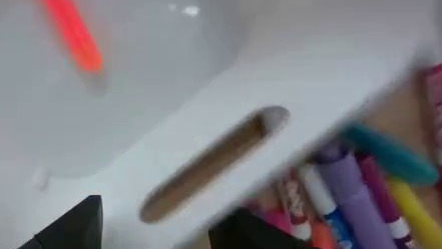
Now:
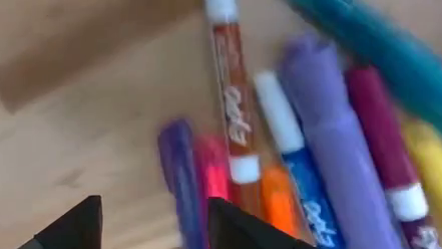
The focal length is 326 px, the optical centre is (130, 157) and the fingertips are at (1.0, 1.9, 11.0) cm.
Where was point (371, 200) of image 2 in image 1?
[380, 232]
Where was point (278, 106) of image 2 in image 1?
[318, 187]
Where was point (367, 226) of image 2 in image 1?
[380, 248]
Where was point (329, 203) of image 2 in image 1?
[355, 239]
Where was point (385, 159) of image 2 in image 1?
[382, 206]
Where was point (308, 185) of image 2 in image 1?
[342, 231]
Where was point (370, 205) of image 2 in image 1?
[380, 235]
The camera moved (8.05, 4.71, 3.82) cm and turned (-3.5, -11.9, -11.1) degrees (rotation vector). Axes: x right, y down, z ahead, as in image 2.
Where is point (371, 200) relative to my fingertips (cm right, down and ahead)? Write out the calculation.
Match in image 1: (380, 232)
Lens distortion: small
Corrected for the turn = (380, 232) rotated by (3.5, 11.9, 11.1) degrees = (480, 287)
Shift in x = 480 - 371 = 109 px
Pixels from centre = 480 - 130 = 350 px
Depth = (focal length × move right - pixels from centre × move ahead) / shift = (326 × 8.05 - 350 × 3.82) / 109 = (2624.3 - 1337) / 109 = 1287.3 / 109 = 11.8 cm
Right of the camera ≈ 8.9 cm
Down from the camera ≈ 1.6 cm
From the fingertips = (right, down, depth) - fingertips = (8.9, 1.6, 11.8) - (1.0, 1.9, 11.0) = (7.9, -0.3, 0.8) cm
Between the fingers? no
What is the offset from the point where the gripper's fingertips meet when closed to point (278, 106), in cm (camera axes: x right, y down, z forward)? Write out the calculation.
Match in image 1: (318, 187)
Lens distortion: small
Corrected for the turn = (318, 187) rotated by (3.5, 11.9, 11.1) degrees = (410, 218)
Shift in x = 410 - 278 = 132 px
Pixels from centre = 410 - 130 = 280 px
Depth = (focal length × move right - pixels from centre × move ahead) / shift = (326 × 8.05 - 280 × 3.82) / 132 = (2624.3 - 1069.6) / 132 = 1554.7 / 132 = 11.8 cm
Right of the camera = (x - centre x) × depth / focal length = (278 - 130) × 11.8 / 326 = 5.4 cm
Down from the camera = (y - centre y) × depth / focal length = (106 - 157) × 11.8 / 326 = -1.8 cm
From the fingertips = (right, down, depth) - fingertips = (5.4, -1.8, 11.8) - (1.0, 1.9, 11.0) = (4.4, -3.7, 0.8) cm
Between the fingers? no
